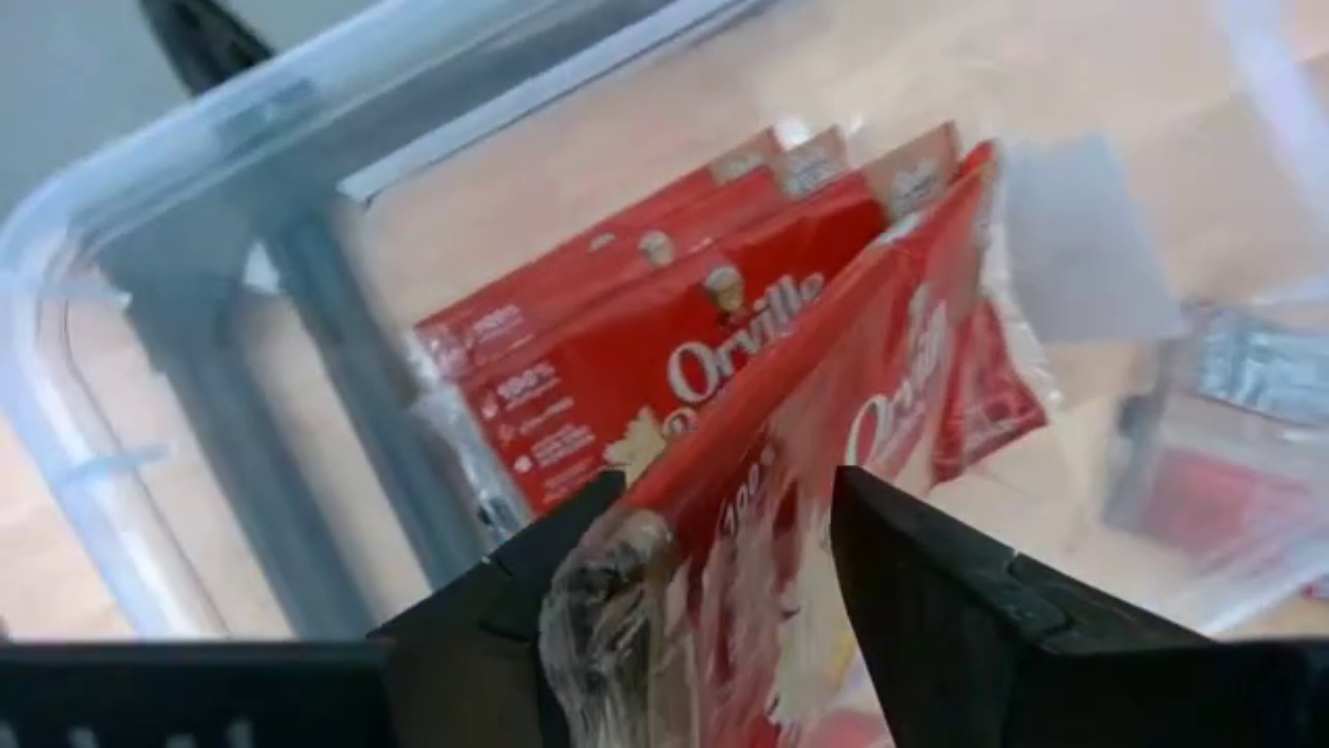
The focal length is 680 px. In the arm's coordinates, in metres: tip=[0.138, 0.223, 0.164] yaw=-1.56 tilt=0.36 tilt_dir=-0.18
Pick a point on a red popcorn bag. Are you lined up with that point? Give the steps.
Red popcorn bag: at (603, 387)
Where the gripper would land: (667, 430)
Offset right in the picture ≈ -0.023 m
Offset up in the picture ≈ 0.018 m
Picture right, in the arm's axes = (cos(yaw), sin(yaw)) = (cos(-1.56), sin(-1.56)) = (0.011, -1.000)
Picture up, in the arm's axes = (-sin(yaw), cos(yaw)) = (1.000, 0.011)
Move = offset right × picture right + offset up × picture up = -0.023 × (0.011, -1.000) + 0.018 × (1.000, 0.011) = (0.018, 0.023) m
New position = tip + move = (0.138, 0.223) + (0.018, 0.023) = (0.156, 0.246) m
Distance to move = √(0.018² + 0.023²) = 0.029 m
Lined up (within 0.02 m)? 0.029 ≥ 0.02, so no
